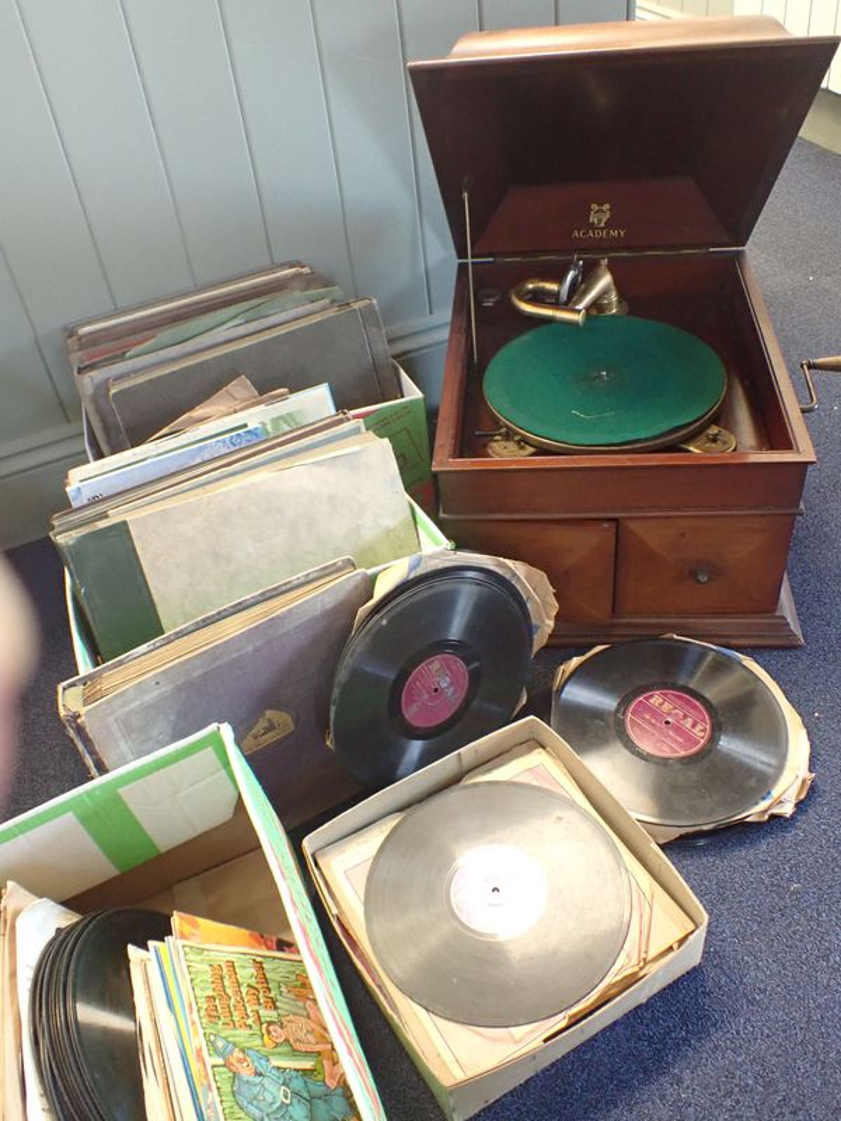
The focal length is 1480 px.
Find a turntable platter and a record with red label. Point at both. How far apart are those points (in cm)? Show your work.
Turntable platter: at (604, 386), depth ≈ 155.6 cm
Record with red label: at (673, 730), depth ≈ 146.1 cm
Gap across the image ≈ 35.5 cm
Depth gap = 155.6 − 146.1 = 9.5 cm
Total distance = √(gap across the image² + depth gap²) = √(35.5² + 9.5²) = 36.7 cm
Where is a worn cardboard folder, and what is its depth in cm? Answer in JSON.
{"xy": [233, 540], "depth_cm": 139.2}
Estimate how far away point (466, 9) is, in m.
1.679
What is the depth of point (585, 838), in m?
1.332
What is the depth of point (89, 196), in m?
1.667
